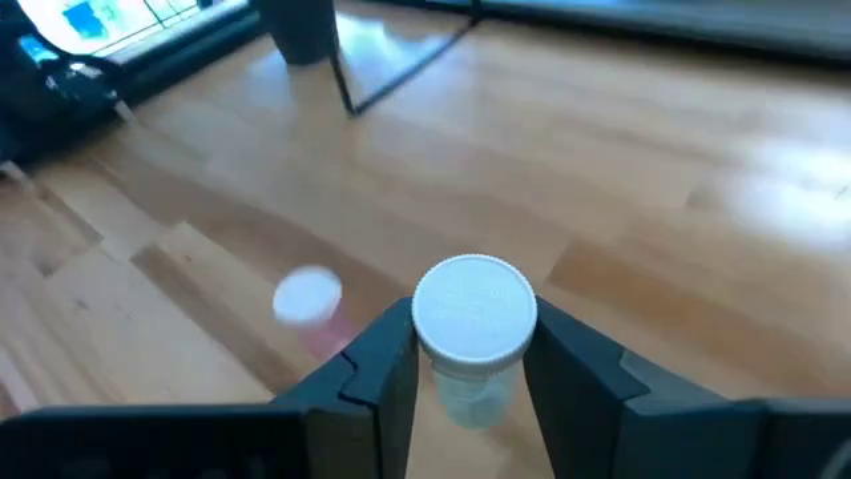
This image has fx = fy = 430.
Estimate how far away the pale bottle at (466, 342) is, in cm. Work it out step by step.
True span ≈ 2.3 cm
Edges: (428, 356), (537, 319)
Span in pixels = √((537 − 428)² + (356 − 319)²) = 115 px
Distance = focal length × true span / span in pixels = 430 × 2.3 / 115 = 8.6 cm
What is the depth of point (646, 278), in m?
0.230
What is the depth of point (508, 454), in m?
0.183
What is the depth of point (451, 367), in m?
0.087
